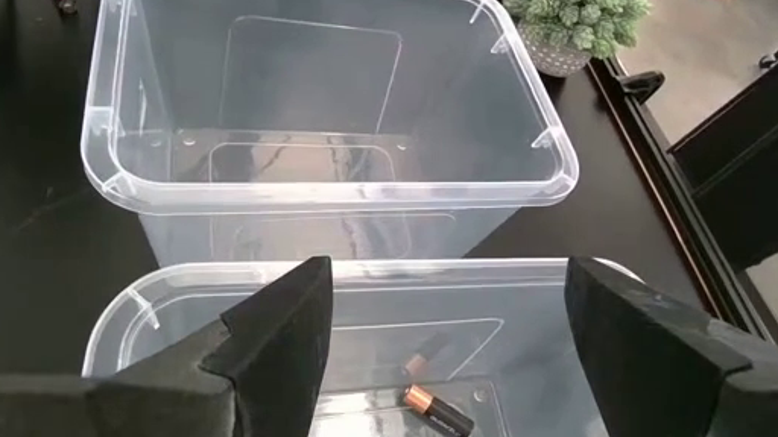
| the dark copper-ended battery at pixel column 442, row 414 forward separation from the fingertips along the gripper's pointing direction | 151 mm |
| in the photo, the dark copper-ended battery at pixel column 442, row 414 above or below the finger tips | below |
